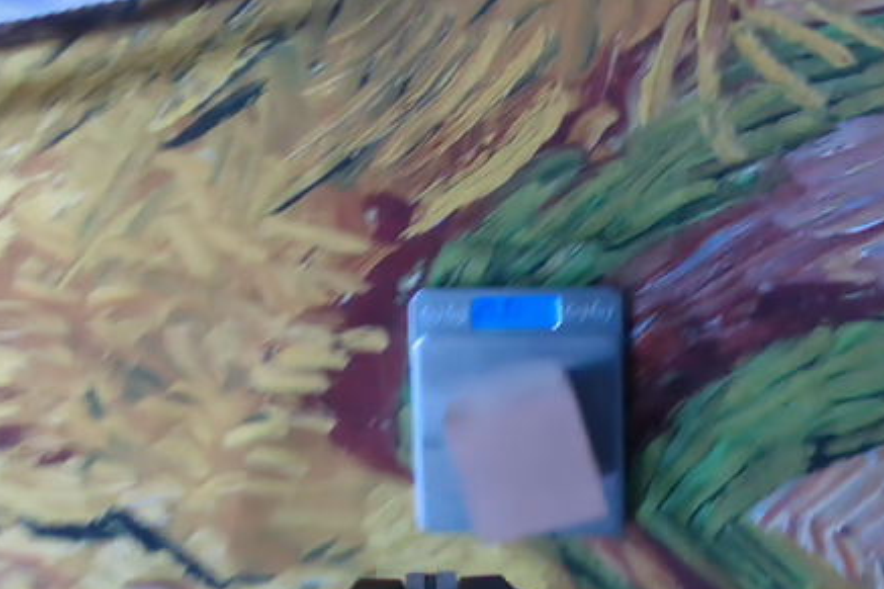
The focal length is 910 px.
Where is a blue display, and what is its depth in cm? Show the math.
Pixel: (502, 312)
Edges: (472, 312), (561, 312)
Size in pixels = 561 - 472 = 89 px
True size ≈ 4.2 cm
Depth = focal length · true size / size in pixels = 910 · 4.2 / 89 = 42.9 cm
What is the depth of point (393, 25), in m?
0.434
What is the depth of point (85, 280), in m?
0.457
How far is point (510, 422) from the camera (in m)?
0.440
